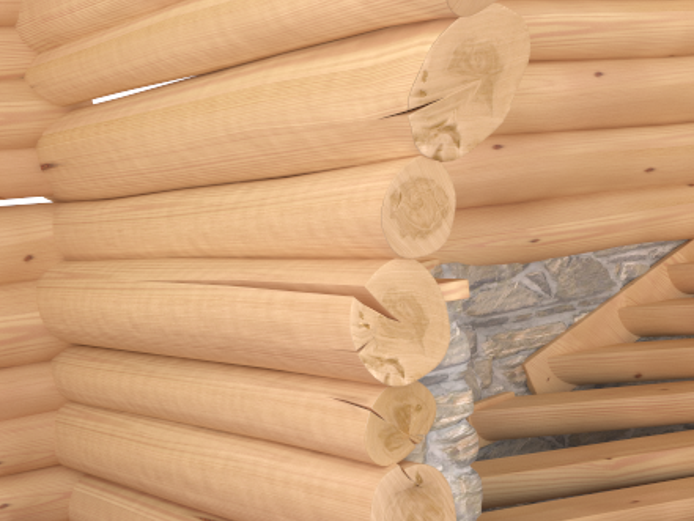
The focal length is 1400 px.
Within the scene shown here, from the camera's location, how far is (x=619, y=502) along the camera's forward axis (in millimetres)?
5948

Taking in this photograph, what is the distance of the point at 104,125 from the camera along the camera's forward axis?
6719 mm

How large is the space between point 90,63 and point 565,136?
7.93 ft

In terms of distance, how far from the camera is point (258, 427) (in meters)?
5.68

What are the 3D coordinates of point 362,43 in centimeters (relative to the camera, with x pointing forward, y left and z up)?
(501, -6, 78)

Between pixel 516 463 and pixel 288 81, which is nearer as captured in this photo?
pixel 288 81

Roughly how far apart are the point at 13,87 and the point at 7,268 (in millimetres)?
975

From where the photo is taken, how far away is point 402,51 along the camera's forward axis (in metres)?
4.75

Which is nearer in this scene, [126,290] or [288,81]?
[288,81]

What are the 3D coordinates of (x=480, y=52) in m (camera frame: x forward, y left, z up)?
(4.74, -0.45, 0.70)

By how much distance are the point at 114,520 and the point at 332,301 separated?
2657mm

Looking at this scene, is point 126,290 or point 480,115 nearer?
point 480,115

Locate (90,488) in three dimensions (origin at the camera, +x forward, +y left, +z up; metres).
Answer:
(7.48, 1.38, -1.23)

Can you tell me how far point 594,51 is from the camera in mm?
7262

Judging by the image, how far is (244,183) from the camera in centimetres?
596

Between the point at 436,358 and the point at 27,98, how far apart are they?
3343 mm

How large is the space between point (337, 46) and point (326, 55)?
0.18ft

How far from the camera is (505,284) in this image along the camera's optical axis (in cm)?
702

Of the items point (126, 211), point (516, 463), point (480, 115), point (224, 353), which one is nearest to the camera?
point (480, 115)

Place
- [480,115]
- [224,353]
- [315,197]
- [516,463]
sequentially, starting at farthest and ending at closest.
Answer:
[516,463] → [224,353] → [315,197] → [480,115]

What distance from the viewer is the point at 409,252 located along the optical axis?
16.3 feet

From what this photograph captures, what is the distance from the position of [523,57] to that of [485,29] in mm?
233

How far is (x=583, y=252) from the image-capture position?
7296 millimetres
